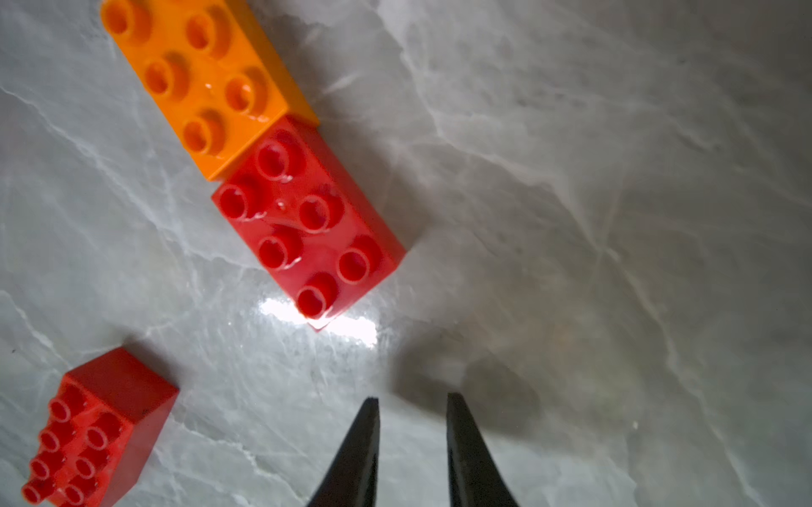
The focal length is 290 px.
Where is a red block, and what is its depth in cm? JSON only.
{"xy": [292, 201], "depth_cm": 7.8}
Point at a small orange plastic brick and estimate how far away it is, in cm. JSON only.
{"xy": [207, 64], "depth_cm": 7.4}
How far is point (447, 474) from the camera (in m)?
0.11
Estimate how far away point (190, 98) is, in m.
0.08
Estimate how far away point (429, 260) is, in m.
0.10
